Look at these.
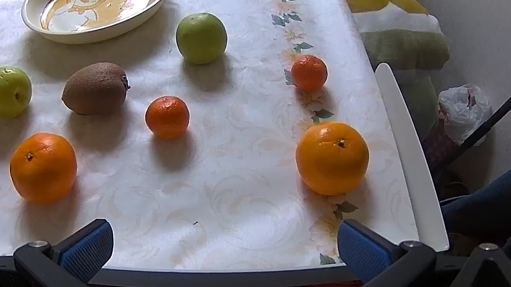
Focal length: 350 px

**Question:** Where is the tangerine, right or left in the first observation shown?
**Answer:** left

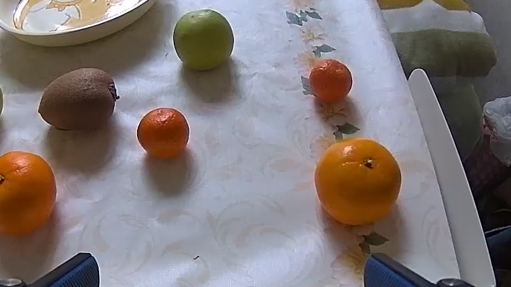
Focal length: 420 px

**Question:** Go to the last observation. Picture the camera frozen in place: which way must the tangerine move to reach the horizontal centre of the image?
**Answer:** right

